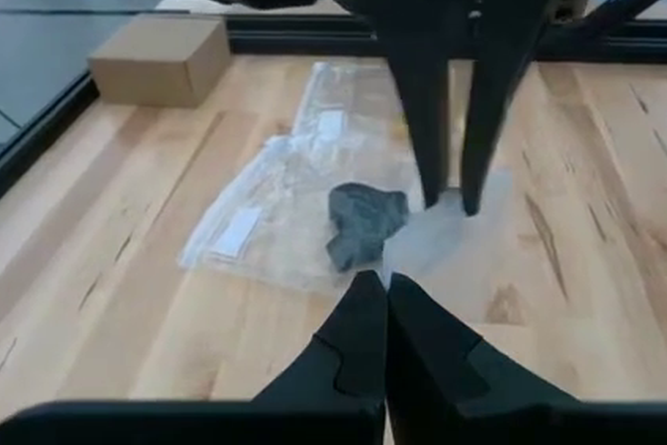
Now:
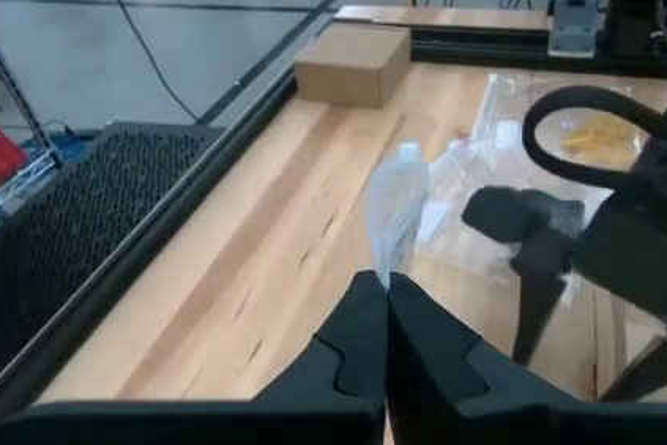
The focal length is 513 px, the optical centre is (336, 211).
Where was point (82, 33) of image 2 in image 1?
out of view
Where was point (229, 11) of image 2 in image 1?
[70, 17]
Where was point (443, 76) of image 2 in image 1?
[267, 68]
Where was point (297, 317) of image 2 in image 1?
[74, 368]
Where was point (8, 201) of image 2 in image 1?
out of view
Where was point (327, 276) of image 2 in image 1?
[116, 310]
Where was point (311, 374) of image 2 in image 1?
on the gripper
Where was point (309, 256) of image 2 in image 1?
[97, 287]
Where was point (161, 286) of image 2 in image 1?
out of view
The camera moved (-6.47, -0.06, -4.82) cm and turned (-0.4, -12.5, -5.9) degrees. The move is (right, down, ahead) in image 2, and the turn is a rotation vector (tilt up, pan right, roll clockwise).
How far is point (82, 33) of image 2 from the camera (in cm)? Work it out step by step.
Match in image 1: out of view, so can't triangulate
Depth by eye ≈ 309.8 cm
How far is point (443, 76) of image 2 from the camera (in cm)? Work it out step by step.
Match in image 1: (267, 68)
Lens distortion: small
Without the rotation = (267, 68) rotated by (0.4, 12.5, 5.9) degrees = (394, 64)
Shift in x = 394 - 443 = -49 px
Pixels from centre = 394 - 336 = 58 px
Depth = (focal length × move right - pixels from centre × move ahead) / shift = (513 × (-6.47) - 58 × (-4.82)) / (-49) = (-3319.11 - (-279.56)) / (-49) = -3039.55 / (-49) = 62.0 cm
